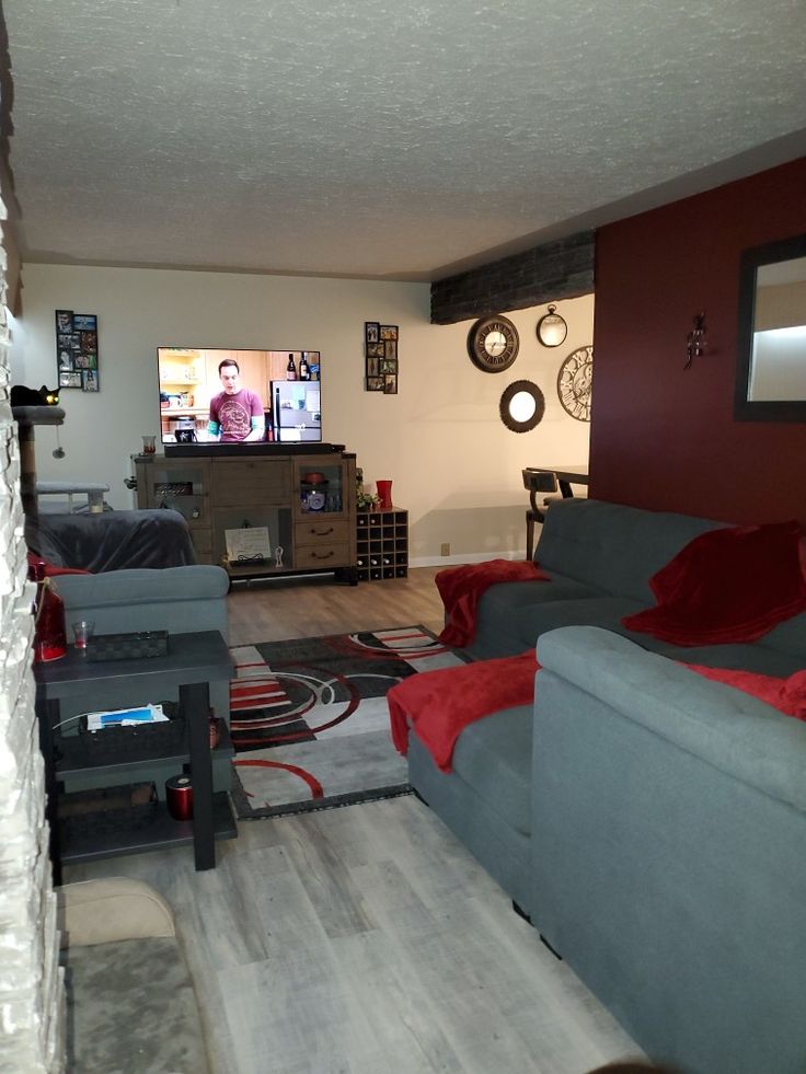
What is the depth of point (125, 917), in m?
1.625
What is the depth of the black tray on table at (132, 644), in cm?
235.2
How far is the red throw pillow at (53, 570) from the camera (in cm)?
281.2
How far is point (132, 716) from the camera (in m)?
2.586
